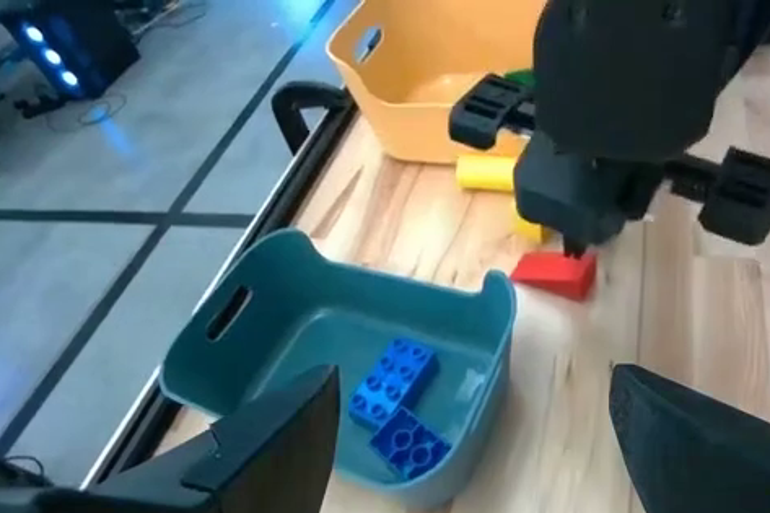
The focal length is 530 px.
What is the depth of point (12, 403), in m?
1.710
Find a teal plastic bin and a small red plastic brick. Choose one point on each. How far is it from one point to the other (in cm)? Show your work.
Teal plastic bin: at (256, 328), depth ≈ 39.7 cm
Small red plastic brick: at (555, 271), depth ≈ 39.5 cm
Difference across the image ≈ 22.9 cm
Depth difference = 39.7 - 39.5 = 0.2 cm
Distance = sqrt(difference across the image^2 + depth difference^2) = sqrt(22.9^2 + 0.2^2) = 22.9 cm
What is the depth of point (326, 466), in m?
0.097
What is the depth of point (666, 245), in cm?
40.5
